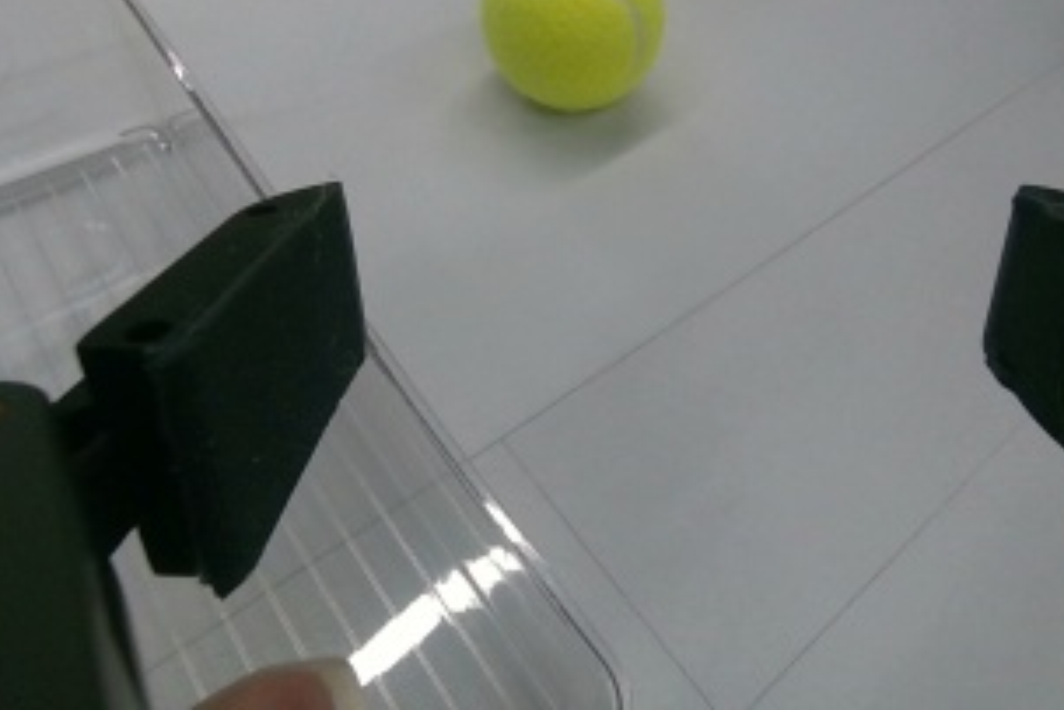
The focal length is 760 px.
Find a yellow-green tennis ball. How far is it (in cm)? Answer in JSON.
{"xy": [572, 1], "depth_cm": 24.8}
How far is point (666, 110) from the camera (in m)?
0.30
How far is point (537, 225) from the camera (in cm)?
26.1
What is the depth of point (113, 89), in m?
0.28
